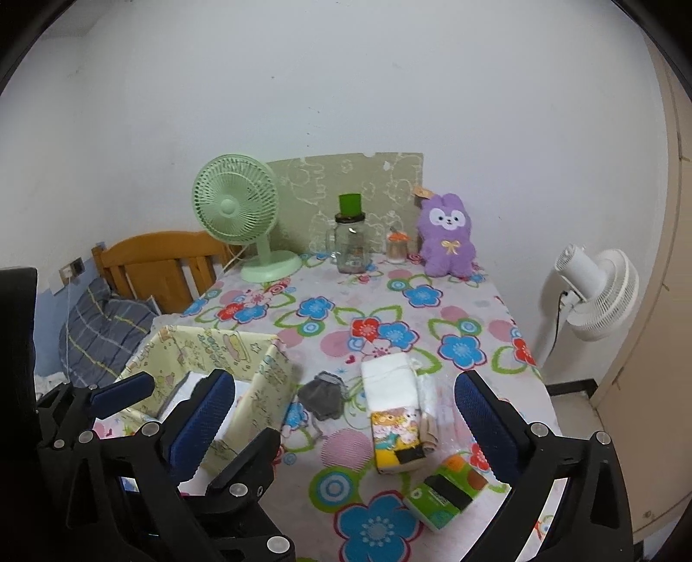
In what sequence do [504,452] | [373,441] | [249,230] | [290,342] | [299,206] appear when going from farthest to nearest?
[299,206]
[249,230]
[290,342]
[373,441]
[504,452]

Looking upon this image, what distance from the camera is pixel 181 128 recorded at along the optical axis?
61.6cm

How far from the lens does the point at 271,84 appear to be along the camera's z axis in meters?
0.537

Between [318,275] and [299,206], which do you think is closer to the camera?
[318,275]

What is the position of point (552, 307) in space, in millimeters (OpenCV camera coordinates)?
(733, 40, 727)

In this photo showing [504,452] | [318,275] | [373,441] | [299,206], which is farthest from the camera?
[299,206]

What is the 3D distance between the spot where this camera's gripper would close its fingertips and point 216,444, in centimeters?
14.5

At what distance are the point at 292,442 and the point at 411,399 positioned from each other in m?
0.149

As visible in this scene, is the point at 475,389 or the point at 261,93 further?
the point at 261,93

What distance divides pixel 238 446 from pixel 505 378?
1.145 ft

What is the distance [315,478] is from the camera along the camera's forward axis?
23.4cm

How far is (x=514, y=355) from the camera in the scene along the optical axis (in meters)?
0.355

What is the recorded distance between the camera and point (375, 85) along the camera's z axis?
51.4 cm

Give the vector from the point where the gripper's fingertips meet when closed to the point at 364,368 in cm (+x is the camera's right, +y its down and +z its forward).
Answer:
(2.7, 6.1, 22.3)

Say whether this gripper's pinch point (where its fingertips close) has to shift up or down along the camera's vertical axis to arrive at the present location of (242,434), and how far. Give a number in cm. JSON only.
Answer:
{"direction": "down", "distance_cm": 8.7}

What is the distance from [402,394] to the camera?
0.299 meters

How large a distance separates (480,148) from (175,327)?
76.8cm

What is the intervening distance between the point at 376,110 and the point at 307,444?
0.708 meters

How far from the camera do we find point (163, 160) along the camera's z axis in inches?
26.75

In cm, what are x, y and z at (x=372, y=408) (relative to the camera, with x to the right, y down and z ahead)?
(3.3, 13.1, 29.3)

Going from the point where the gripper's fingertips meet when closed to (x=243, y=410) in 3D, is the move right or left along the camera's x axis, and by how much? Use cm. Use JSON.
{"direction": "left", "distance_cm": 9.1}

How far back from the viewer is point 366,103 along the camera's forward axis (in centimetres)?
54.5

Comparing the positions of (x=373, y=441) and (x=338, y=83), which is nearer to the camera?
(x=373, y=441)

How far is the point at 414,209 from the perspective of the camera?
2.207ft

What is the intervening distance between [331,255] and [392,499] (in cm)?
63.9

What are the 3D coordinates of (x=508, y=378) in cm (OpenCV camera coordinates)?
(23.8, 11.8, 32.0)

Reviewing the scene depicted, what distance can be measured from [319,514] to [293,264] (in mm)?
583
